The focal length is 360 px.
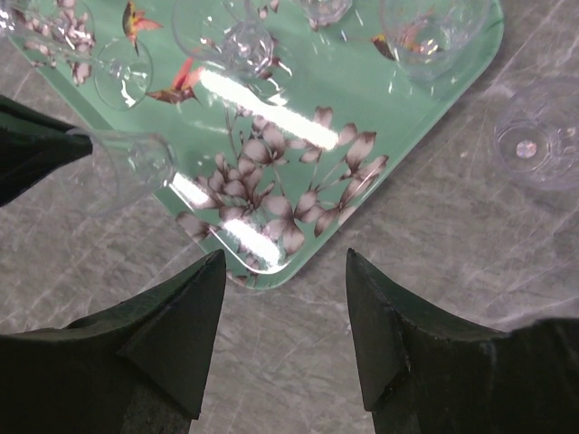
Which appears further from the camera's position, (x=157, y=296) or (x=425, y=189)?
(x=425, y=189)

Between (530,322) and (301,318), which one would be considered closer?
(530,322)

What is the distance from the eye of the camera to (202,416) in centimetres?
36.3

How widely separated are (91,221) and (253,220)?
0.200 meters

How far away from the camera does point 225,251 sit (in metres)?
0.339

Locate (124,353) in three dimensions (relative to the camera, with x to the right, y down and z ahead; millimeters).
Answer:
(-31, 25, 63)

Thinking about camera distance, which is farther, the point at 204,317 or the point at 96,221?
the point at 96,221

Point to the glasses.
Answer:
[423, 33]

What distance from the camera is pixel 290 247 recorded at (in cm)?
32.1

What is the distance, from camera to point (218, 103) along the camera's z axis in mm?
336

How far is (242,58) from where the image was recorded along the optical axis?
326 mm

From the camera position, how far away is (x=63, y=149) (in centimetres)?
24.1

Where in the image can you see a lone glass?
(529,145)

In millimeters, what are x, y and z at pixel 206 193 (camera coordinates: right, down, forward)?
(-87, -21, 345)

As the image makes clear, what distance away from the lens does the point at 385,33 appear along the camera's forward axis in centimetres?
28.8

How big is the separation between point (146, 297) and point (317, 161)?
235mm

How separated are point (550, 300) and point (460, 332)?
0.259 metres

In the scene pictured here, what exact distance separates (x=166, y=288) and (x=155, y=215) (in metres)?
0.292

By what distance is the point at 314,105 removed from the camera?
30.9cm
